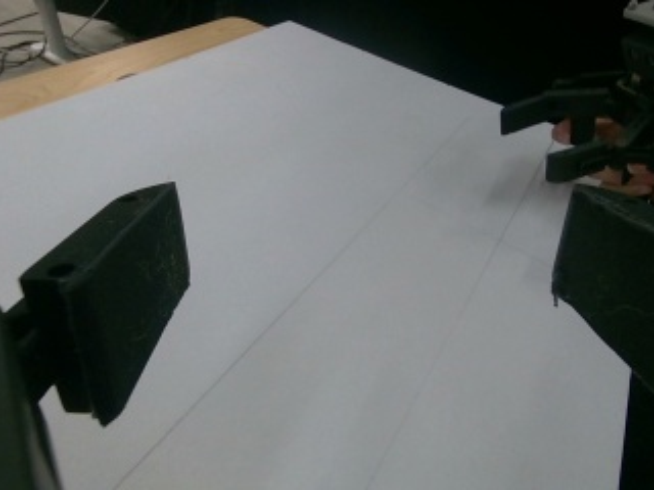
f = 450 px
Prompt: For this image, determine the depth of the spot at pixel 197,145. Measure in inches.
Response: 15 in

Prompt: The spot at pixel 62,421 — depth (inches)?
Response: 8 in

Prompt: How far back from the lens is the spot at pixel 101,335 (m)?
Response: 0.07 m

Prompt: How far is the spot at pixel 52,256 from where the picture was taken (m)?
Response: 0.07 m

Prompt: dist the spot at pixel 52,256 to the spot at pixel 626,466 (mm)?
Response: 312 mm

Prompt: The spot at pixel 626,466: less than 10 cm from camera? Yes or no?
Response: No

